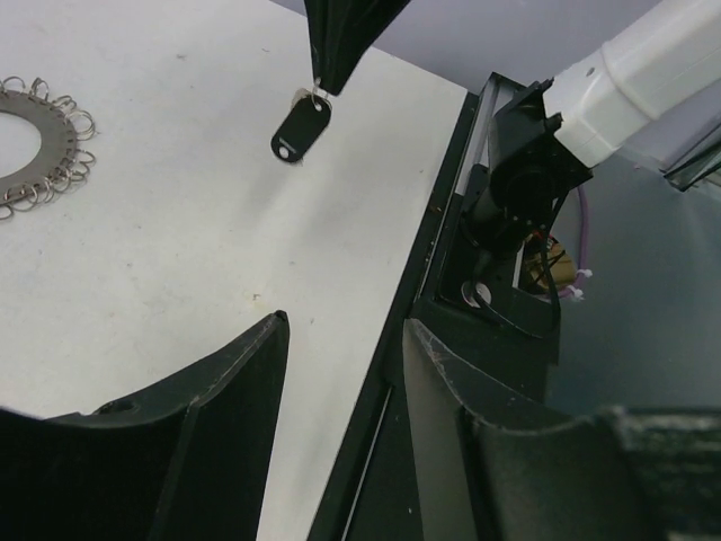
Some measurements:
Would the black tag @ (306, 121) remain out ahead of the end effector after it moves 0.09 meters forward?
yes
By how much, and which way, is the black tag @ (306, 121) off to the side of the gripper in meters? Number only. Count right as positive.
-0.027
